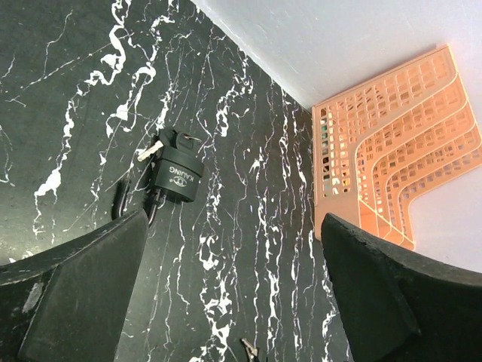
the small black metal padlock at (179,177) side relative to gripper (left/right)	left
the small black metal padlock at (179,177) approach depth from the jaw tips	13.0 centimetres
